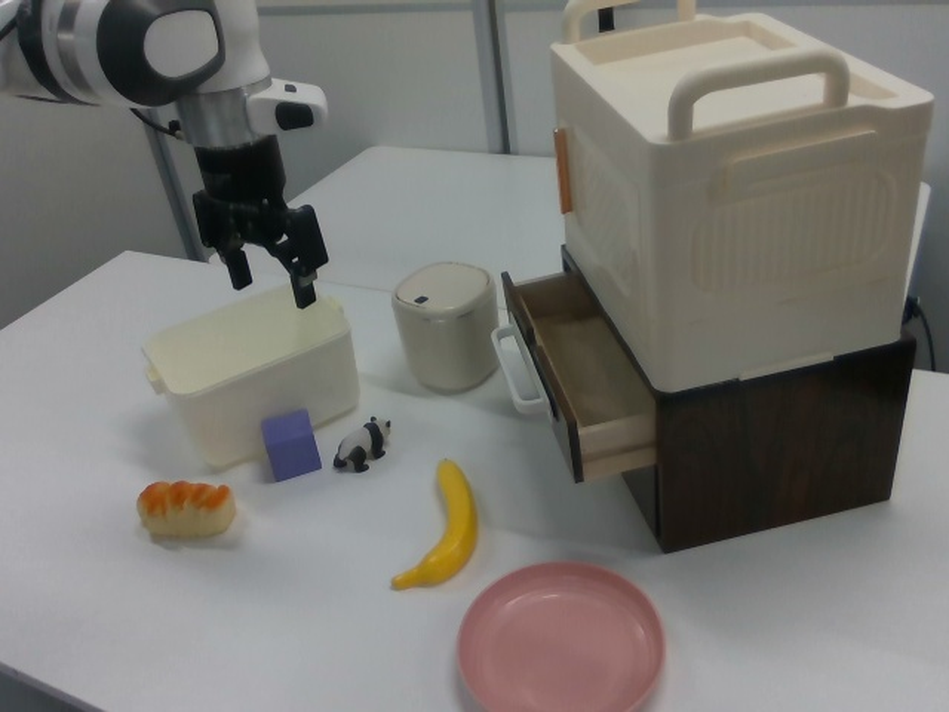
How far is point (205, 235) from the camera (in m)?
0.908
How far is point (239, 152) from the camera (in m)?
0.807
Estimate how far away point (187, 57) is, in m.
0.696
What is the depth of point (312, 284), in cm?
87.2
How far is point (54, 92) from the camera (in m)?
0.721
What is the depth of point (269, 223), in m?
0.840
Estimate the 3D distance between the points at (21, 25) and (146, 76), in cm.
11.4
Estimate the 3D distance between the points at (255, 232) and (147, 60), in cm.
20.8
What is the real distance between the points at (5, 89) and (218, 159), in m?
0.172
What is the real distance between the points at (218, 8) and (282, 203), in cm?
18.1
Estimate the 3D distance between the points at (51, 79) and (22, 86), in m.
0.036
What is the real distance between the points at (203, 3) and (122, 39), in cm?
7.9
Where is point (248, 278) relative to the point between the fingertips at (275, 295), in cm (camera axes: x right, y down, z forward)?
-3.3, -2.0, 2.4
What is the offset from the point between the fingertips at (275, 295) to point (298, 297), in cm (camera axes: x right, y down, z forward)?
3.2, 0.4, -4.1
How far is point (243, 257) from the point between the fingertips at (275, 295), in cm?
5.5
